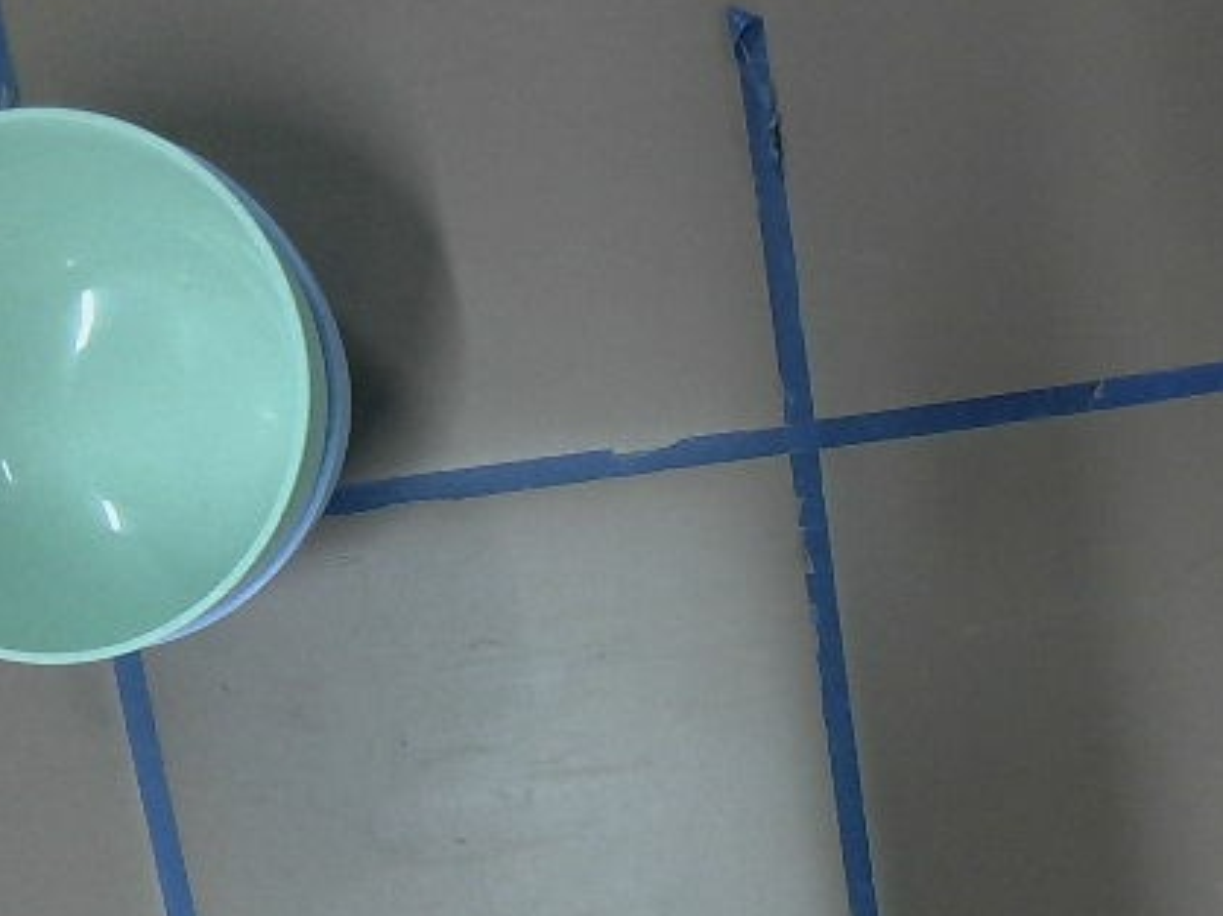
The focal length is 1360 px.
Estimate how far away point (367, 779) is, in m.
0.48
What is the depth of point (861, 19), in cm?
43.9
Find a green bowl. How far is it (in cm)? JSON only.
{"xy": [59, 384], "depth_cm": 43.7}
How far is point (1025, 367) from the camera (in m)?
0.46
